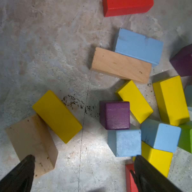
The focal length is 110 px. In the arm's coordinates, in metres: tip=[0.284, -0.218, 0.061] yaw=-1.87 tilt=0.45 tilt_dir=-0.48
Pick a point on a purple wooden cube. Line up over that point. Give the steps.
Purple wooden cube: pixel (114, 115)
Where the gripper would land: (80, 135)
Gap right in the picture ~ 0.037 m
Gap up in the picture ~ 0.030 m
Picture right, in the arm's axes = (cos(yaw), sin(yaw)) = (cos(-1.87), sin(-1.87)) = (-0.295, -0.956)
Picture up, in the arm's axes = (-sin(yaw), cos(yaw)) = (0.956, -0.295)
Move = gap right * picture right + gap up * picture up = 0.037 * (-0.295, -0.956) + 0.030 * (0.956, -0.295) = (0.018, -0.044) m
New position = tip + move = (0.284, -0.218) + (0.018, -0.044) = (0.302, -0.262) m
Distance to move = sqrt(0.018**2 + (-0.044)**2) = 0.048 m
Lined up already (within 0.02 m)? 0.048 >= 0.02, so no
